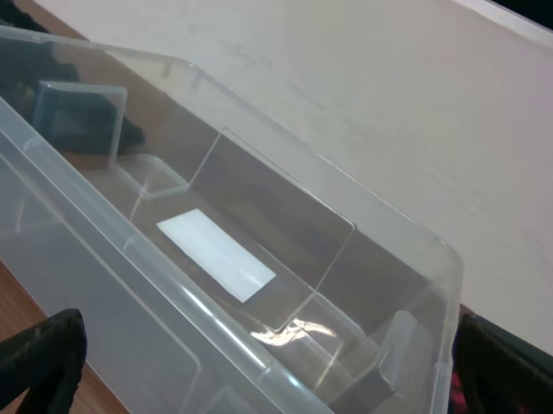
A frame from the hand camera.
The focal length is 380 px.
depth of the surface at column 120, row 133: 41 centimetres
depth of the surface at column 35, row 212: 21 centimetres
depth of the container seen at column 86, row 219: 18 centimetres
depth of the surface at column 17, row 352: 7 centimetres
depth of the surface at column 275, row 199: 42 centimetres
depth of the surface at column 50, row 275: 23 centimetres
